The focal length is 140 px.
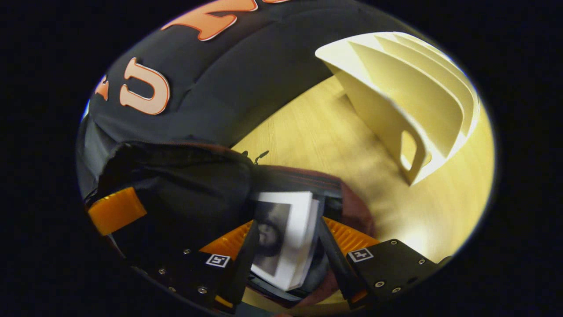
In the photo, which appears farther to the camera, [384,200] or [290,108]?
[290,108]

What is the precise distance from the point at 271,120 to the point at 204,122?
256mm

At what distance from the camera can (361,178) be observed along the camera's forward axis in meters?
0.213

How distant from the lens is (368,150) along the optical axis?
225 millimetres

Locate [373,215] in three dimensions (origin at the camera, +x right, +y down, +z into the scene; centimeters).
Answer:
(14.2, 9.4, 17.3)

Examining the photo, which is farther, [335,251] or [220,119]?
[220,119]

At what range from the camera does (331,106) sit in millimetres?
340

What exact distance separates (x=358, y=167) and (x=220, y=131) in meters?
0.507

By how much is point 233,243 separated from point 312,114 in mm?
385

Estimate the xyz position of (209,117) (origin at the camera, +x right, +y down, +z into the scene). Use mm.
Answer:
(-263, -181, 441)

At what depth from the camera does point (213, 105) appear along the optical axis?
0.393 metres

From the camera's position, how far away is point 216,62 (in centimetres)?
25.5

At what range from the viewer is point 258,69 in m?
0.311

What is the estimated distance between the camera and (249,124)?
523 mm

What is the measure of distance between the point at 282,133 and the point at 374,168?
0.950 feet

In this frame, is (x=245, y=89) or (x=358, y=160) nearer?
(x=358, y=160)

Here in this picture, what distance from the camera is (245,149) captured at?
527 mm
